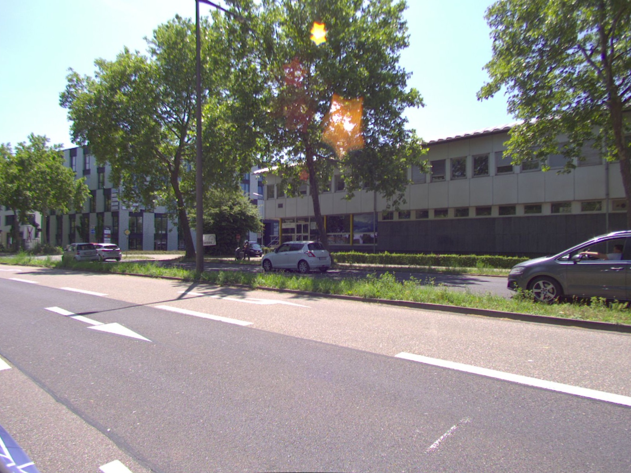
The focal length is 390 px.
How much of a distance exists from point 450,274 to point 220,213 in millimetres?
31585

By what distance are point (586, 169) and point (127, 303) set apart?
81.1ft

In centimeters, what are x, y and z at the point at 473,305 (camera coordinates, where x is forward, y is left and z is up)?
(821, -325, -139)

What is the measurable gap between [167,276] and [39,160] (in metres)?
45.9

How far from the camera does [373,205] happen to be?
106 ft

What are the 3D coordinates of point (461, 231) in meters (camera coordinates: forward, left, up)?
(28.10, -10.29, 0.35)

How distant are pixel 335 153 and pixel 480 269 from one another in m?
8.99

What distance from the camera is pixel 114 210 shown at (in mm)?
62635

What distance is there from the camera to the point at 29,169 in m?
50.0

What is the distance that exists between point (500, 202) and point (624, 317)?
20.4 metres

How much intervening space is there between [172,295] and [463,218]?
2241 centimetres

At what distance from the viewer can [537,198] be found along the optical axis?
80.4ft

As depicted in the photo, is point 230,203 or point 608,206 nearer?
point 608,206

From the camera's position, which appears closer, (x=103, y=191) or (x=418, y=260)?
(x=418, y=260)

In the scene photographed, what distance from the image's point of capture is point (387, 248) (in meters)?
31.8

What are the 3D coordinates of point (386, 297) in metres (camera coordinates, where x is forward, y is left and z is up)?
(9.55, -1.72, -1.44)

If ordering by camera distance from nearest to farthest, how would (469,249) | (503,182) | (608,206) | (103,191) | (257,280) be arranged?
(257,280) → (608,206) → (503,182) → (469,249) → (103,191)

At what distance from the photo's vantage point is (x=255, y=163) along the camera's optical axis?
83.8ft

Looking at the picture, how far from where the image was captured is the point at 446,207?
28265 millimetres

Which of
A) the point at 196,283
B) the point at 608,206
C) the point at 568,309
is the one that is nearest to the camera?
the point at 568,309

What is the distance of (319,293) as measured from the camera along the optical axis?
35.3ft

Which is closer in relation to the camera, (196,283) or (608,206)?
(196,283)

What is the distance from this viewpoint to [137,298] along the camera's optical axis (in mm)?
10493
